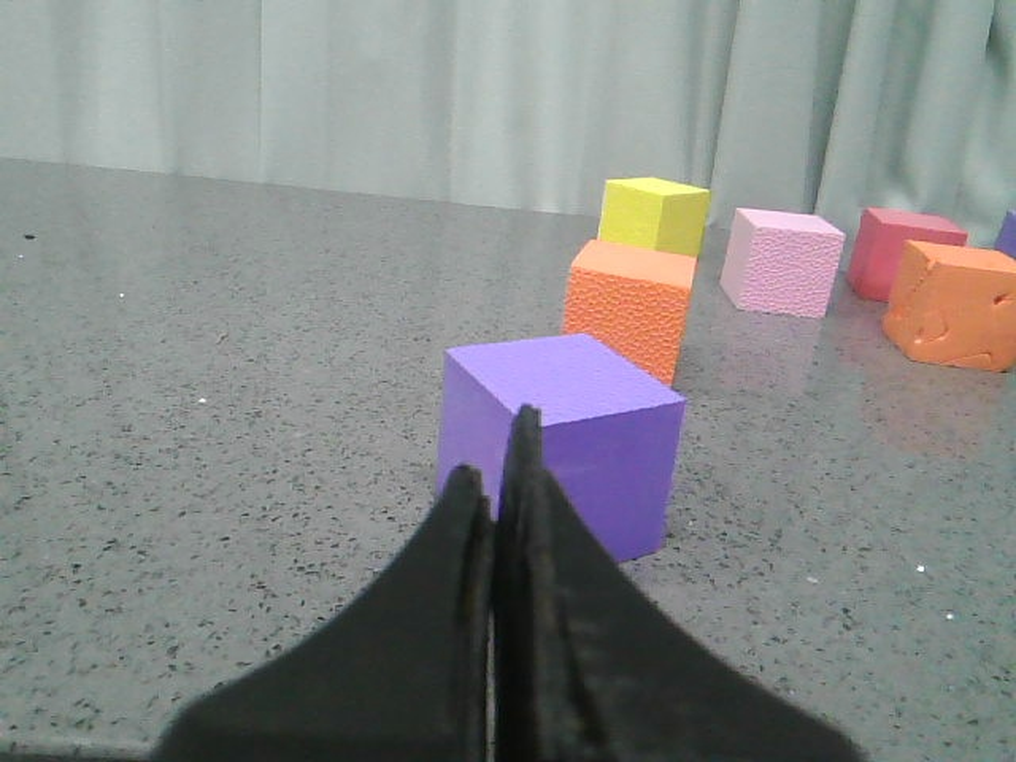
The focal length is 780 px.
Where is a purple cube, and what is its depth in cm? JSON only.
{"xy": [611, 419], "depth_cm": 23.8}
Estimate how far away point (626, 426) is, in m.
0.24
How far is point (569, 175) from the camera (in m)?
0.77
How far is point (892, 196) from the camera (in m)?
0.79
